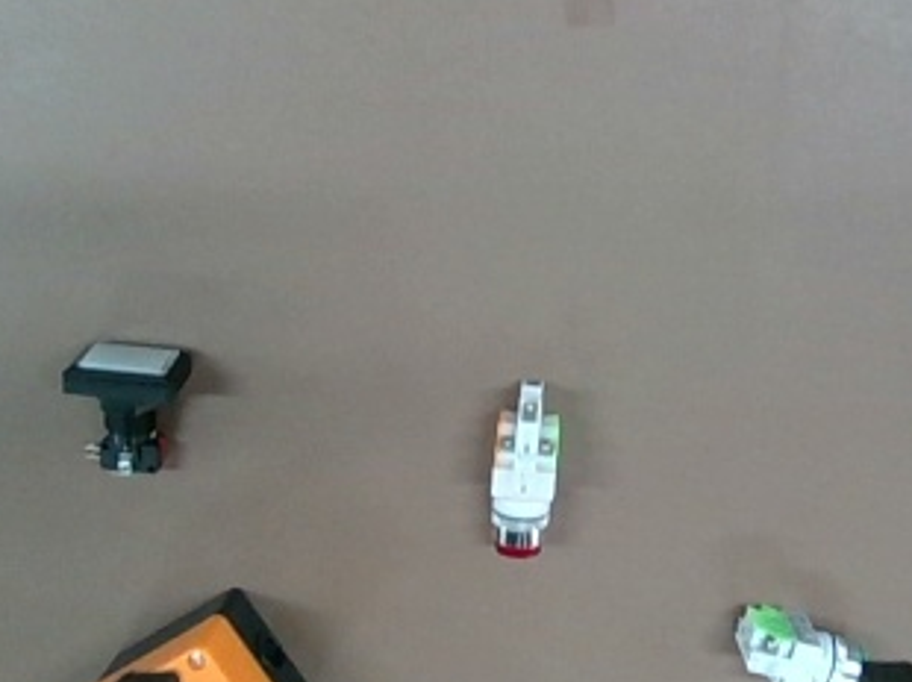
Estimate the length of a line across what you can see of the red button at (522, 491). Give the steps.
True span: about 8.5 cm
Endpoints: (517, 557), (531, 381)
Span in pixels = sqrt((531 - 517)^2 + (557 - 381)^2) = 177 px
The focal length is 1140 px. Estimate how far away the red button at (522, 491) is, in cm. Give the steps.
Distance from the camera = focal length * true span / span in pixels = 1140 * 8.5 / 177 = 54.7 cm
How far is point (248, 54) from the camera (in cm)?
53.4
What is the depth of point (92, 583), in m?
0.576
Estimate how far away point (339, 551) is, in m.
0.579
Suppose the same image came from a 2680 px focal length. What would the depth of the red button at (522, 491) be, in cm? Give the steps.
Distance from the camera = focal length * true span / span in pixels = 2680 * 8.5 / 177 = 128.7 cm
